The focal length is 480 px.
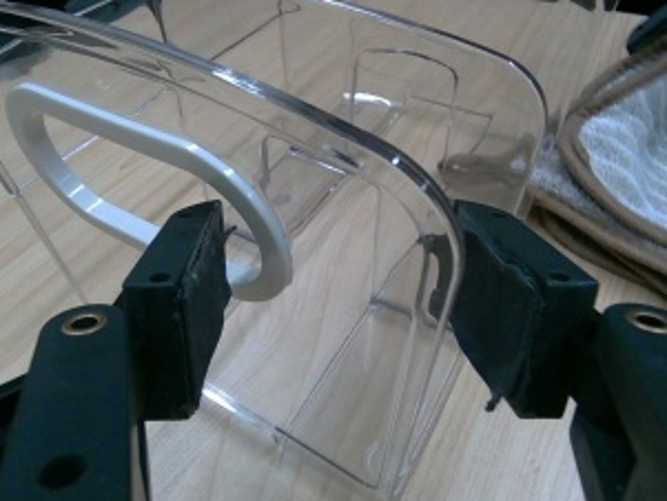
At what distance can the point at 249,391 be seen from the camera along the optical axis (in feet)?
0.64

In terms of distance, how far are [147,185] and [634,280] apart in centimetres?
26.4

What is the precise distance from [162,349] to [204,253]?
2.0 centimetres

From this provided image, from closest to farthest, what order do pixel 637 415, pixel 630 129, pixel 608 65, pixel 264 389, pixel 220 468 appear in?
1. pixel 637 415
2. pixel 220 468
3. pixel 264 389
4. pixel 630 129
5. pixel 608 65

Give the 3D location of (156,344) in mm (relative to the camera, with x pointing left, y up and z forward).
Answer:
(29, -15, 76)

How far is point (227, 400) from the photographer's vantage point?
19.3 cm

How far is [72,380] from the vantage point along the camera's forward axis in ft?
0.20

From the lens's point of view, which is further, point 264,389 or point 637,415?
point 264,389

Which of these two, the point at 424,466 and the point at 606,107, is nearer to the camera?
the point at 424,466

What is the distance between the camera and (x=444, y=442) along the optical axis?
182mm

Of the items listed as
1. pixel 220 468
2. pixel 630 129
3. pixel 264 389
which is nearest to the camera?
pixel 220 468

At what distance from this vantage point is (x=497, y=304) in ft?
0.28

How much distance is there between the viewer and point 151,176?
0.29 metres

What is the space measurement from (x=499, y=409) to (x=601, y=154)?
0.14m

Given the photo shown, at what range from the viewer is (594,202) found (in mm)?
237

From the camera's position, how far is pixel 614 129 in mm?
246

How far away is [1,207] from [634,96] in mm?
356

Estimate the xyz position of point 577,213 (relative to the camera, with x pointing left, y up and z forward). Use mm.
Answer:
(-118, 18, 240)

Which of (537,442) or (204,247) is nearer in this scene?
(204,247)

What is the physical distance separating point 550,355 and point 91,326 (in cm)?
7.3

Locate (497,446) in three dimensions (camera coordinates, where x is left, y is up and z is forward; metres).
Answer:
(-0.060, -0.073, 0.181)

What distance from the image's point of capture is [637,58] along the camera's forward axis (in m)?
0.28

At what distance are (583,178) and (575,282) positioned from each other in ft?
0.61
